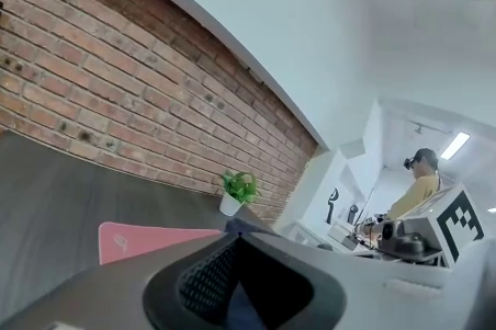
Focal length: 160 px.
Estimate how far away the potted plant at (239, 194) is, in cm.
73.8
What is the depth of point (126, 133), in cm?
56.3
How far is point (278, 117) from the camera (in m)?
1.02
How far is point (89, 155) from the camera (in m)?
0.50
